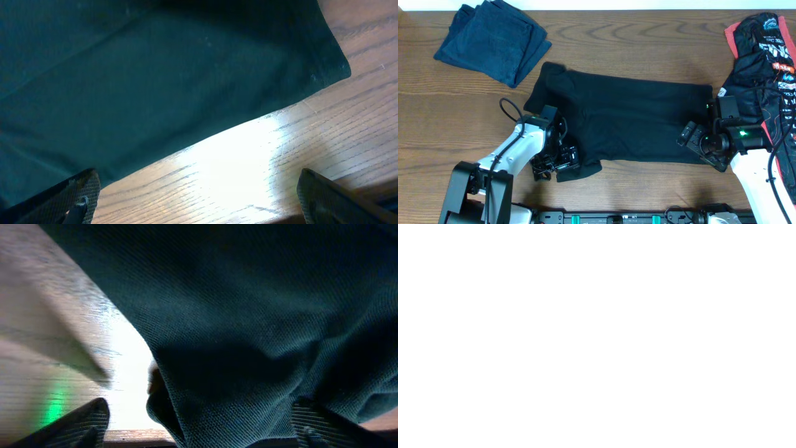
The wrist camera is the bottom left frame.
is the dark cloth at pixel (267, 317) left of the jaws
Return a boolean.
false
